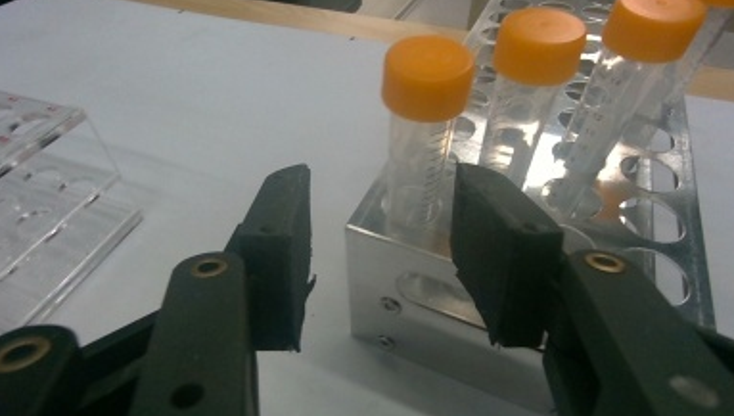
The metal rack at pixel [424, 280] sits 14 centimeters from the camera.
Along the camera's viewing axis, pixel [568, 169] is 15 centimeters out.
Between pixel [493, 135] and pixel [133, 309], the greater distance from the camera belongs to pixel [133, 309].
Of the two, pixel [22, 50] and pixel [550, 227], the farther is pixel [22, 50].
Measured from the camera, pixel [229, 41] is 38 centimeters away.
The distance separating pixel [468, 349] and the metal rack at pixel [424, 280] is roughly 3 centimeters.
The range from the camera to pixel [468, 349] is 15 centimeters.
